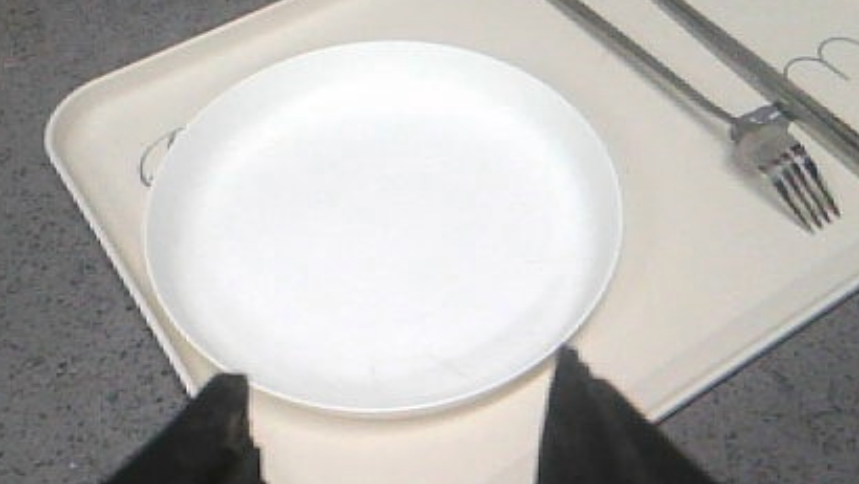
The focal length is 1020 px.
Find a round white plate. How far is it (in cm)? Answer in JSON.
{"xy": [388, 216], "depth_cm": 41.2}
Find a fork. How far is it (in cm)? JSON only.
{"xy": [769, 151], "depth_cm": 41.0}
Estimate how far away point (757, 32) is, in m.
0.477
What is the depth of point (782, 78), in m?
0.456
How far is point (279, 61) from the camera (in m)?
0.448
